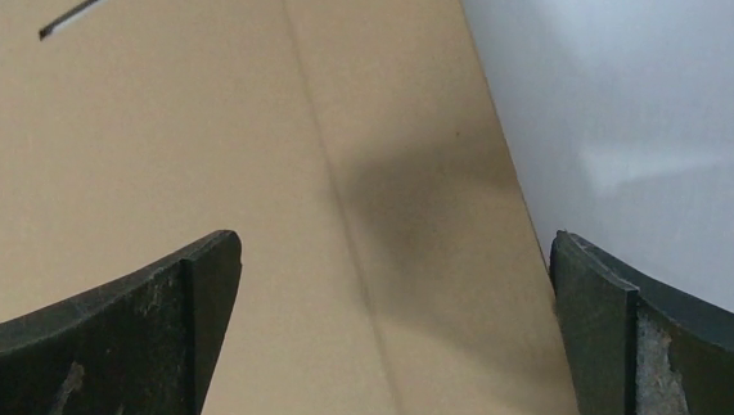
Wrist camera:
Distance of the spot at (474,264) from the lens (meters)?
It's 0.17 m away.
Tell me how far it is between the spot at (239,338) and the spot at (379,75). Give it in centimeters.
My estimate is 10 cm.
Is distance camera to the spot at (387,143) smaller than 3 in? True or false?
False.
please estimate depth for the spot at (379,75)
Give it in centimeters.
That's 18 cm.
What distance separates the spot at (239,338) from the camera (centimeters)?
It's about 20 cm away.
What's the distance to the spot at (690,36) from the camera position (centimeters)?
15 cm.
